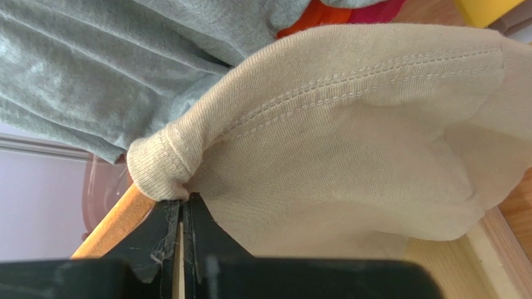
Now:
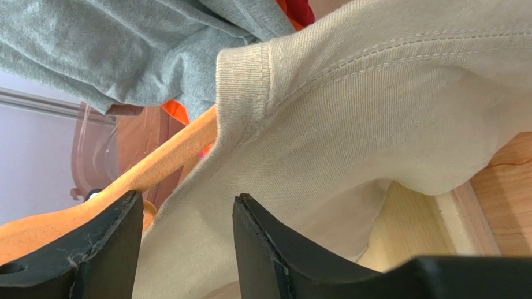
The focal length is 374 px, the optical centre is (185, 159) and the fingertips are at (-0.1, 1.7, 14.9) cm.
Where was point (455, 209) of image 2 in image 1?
[497, 260]
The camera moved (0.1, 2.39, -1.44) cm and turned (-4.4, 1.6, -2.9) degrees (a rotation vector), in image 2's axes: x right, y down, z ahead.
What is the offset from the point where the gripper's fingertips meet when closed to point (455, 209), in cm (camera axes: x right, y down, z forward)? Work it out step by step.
Match in image 1: (497, 260)
Lens distortion: small
Without the rotation = (497, 260) rotated by (4.4, -1.6, 2.9) degrees = (470, 243)
Disparity in y = 243 - 209 = 34 px
Pixels from centre = 243 - 159 = 84 px
Depth = (focal length * move down - pixels from centre * move ahead) / disparity = (374 * 2.39 - 84 * (-1.44)) / 34 = (893.86 - (-120.96)) / 34 = 1014.82 / 34 = 29.8 cm
Right of the camera: about 21.9 cm
Down from the camera: about 4.1 cm
Offset = (right, down, depth) - fingertips = (21.9, 4.1, 29.8) - (-0.1, 1.7, 14.9) = (22.0, 2.4, 14.9) cm
Between the fingers? no
